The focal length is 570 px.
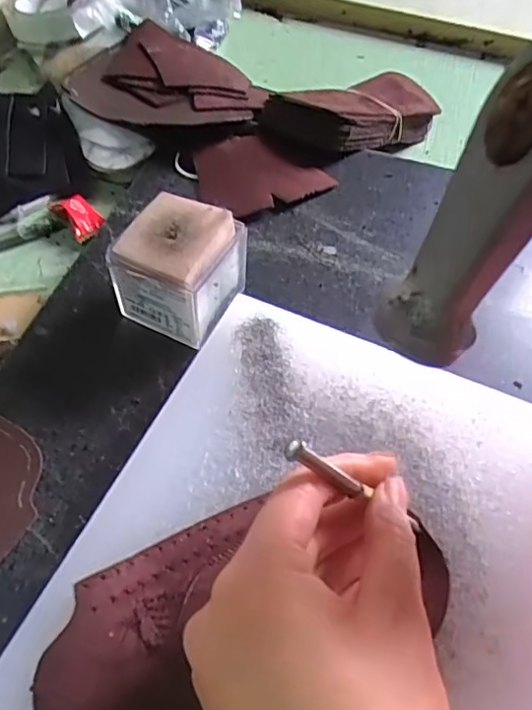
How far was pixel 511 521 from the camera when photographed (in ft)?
0.806

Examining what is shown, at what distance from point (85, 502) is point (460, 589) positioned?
0.565ft

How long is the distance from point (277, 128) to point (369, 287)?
0.476ft

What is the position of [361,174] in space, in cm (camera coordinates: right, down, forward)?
(7.0, -13.2, 41.7)

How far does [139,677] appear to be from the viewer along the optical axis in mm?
203

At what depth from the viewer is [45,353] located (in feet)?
1.044

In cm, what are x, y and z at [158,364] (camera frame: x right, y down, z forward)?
(-6.0, 0.5, 32.0)

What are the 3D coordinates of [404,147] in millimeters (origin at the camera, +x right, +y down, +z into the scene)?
(114, -171, 470)

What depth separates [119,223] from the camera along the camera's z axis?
0.382m

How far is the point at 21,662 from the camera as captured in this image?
20.8 cm

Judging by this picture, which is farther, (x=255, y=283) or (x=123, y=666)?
(x=255, y=283)

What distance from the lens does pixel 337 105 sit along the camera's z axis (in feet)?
1.366

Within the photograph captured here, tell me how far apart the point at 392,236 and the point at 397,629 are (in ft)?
0.905

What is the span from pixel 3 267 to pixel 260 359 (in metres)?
0.208

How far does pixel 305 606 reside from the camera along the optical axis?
0.158 meters

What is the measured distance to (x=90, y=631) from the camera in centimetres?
21.0

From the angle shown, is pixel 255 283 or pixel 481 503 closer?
pixel 481 503

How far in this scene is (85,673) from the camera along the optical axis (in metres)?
0.201

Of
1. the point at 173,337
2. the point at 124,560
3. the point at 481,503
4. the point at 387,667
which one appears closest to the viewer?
the point at 387,667

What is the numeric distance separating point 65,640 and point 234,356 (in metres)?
0.143

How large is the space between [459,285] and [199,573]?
152 mm

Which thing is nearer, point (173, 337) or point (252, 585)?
point (252, 585)

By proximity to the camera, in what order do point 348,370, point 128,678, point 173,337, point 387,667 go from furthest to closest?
point 173,337
point 348,370
point 128,678
point 387,667
